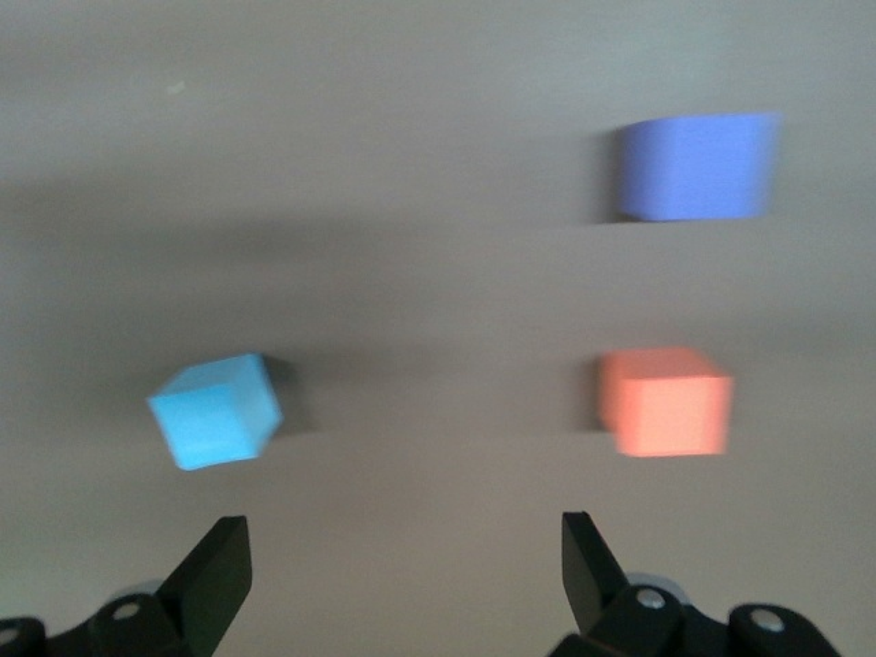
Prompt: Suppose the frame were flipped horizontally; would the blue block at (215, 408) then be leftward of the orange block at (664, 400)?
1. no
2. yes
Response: 1. no

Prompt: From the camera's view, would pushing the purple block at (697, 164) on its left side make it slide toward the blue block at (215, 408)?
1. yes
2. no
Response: 2. no

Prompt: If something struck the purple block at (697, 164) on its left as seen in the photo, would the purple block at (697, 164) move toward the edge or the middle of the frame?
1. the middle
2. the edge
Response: 2. the edge

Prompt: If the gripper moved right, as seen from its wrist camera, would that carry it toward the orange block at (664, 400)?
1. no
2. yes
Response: 2. yes

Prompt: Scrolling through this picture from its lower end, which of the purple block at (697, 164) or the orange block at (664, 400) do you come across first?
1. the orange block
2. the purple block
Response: 1. the orange block

